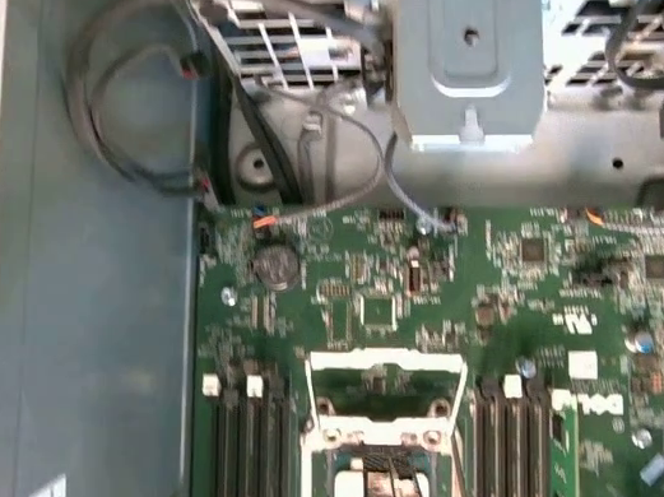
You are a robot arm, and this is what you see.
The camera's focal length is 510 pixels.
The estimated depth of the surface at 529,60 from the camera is 16.4 cm.
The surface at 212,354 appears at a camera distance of 24.7 cm.
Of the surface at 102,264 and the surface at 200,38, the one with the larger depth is the surface at 200,38.
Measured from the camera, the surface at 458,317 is 23.9 cm away.
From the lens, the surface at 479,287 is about 23.9 cm away.
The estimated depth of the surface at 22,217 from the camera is 12.8 cm.
